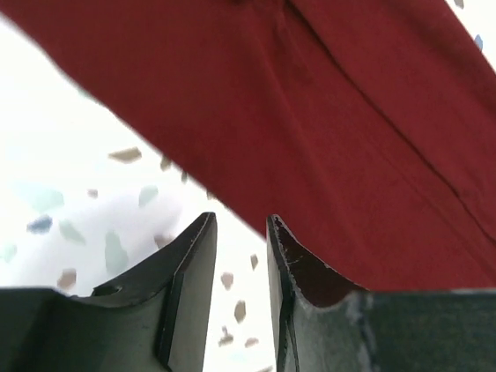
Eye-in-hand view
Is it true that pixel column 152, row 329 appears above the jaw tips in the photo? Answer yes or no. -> no
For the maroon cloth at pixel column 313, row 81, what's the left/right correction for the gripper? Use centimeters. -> right 4.5 centimeters
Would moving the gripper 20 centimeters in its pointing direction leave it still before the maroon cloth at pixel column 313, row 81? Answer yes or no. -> no
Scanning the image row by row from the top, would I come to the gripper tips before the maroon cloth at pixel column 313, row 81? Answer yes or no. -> no
